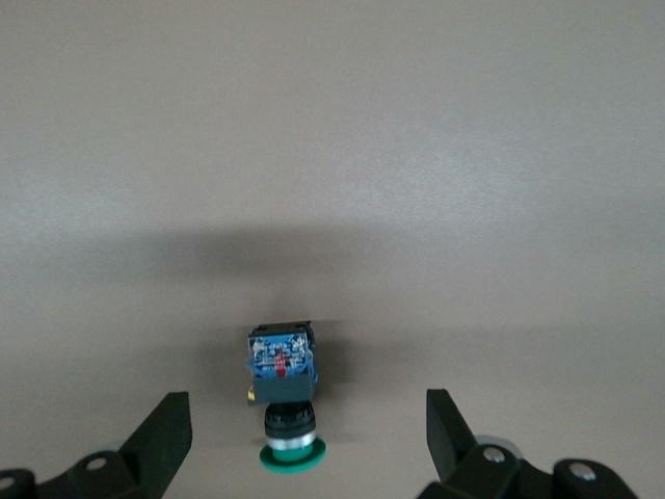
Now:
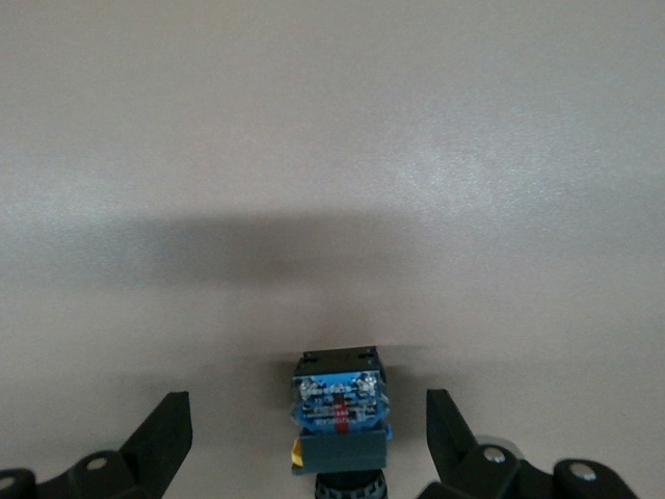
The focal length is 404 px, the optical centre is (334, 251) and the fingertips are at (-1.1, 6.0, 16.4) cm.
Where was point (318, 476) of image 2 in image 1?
[267, 407]
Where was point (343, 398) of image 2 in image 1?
[281, 352]
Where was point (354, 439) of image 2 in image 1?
[290, 380]
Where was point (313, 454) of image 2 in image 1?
[262, 391]
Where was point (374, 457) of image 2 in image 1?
[303, 393]
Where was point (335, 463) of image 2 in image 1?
[277, 396]
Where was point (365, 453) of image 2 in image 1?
[297, 390]
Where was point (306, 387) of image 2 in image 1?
[257, 345]
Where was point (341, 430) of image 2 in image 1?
[280, 374]
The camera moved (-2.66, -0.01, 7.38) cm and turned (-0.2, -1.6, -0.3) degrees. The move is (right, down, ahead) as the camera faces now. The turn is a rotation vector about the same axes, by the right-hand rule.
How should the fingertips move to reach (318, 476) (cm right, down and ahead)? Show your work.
Match in image 1: (267, 407)
Lens distortion: small
Without the rotation = (267, 407) rotated by (0.2, 1.6, 0.3) degrees = (278, 404)
Shift in y = 404 - 476 = -72 px
Pixels from centre = 404 - 251 = 153 px
Depth = (focal length * move down - pixels from centre * move ahead) / shift = (404 * (-0.01) - 153 * 7.38) / (-72) = (-4.04 - 1129.14) / (-72) = -1133.18 / (-72) = 15.7 cm
Right of the camera: about -0.6 cm
Down from the camera: about 8.9 cm
Offset = (right, down, depth) - fingertips = (-0.6, 8.9, 15.7) - (-1.1, 6.0, 16.4) = (0.5, 2.9, -0.7) cm
Between the fingers? no
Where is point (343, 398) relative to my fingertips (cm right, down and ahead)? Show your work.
Match in image 1: (281, 352)
Lens distortion: small
Without the rotation = (281, 352) rotated by (0.2, 1.6, 0.3) degrees = (292, 350)
Shift in x = 292 - 343 = -51 px
Pixels from centre = 292 - 334 = -42 px
Depth = (focal length * move right - pixels from centre * move ahead) / shift = (404 * (-2.66) - (-42) * 7.38) / (-51) = (-1074.64 - (-309.96)) / (-51) = -764.68 / (-51) = 15.0 cm
Right of the camera = (x - centre x) * depth / focal length = (343 - 334) * 15.0 / 404 = 0.3 cm
Down from the camera = (y - centre y) * depth / focal length = (398 - 251) * 15.0 / 404 = 5.5 cm
Offset = (right, down, depth) - fingertips = (0.3, 5.5, 15.0) - (-1.1, 6.0, 16.4) = (1.4, -0.5, -1.4) cm
Between the fingers? yes
